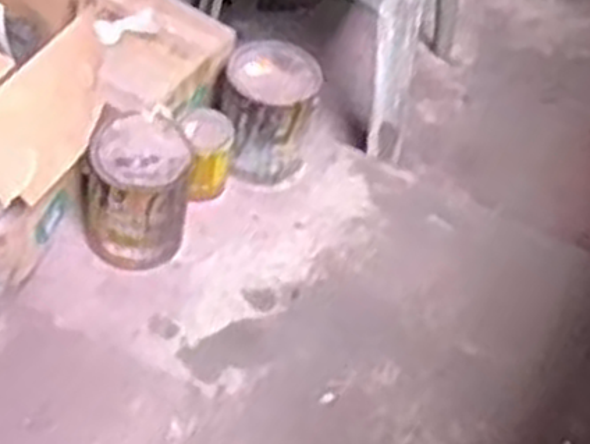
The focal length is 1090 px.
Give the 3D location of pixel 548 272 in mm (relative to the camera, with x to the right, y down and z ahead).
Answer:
(460, 89, 2014)

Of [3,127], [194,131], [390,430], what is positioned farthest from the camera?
[194,131]

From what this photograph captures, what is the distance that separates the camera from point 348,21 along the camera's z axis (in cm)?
237.4

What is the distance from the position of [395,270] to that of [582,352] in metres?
0.338

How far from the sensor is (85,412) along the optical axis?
1659mm

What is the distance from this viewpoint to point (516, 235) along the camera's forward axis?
6.813 ft

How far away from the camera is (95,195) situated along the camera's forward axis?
5.662 feet

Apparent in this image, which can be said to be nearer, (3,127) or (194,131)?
(3,127)

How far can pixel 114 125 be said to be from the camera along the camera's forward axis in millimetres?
1700

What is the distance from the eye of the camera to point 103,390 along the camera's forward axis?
1.693 meters

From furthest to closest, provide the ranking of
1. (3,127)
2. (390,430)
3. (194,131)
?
(194,131)
(390,430)
(3,127)

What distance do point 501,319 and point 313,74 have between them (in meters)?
0.531

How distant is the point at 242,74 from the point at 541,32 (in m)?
0.894

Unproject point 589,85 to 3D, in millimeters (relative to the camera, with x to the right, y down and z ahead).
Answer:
(661, -307, 2457)

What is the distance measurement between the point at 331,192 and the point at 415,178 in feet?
0.546

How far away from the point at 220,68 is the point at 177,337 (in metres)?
0.514

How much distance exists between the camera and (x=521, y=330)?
190.2 centimetres

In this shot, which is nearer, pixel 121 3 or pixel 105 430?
pixel 105 430

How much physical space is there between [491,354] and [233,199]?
51.2 cm

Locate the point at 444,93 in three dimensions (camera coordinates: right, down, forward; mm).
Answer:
(324, -277, 2361)

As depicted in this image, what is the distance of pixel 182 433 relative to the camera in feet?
5.378

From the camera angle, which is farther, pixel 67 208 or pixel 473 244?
pixel 473 244

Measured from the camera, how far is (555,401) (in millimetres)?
1800
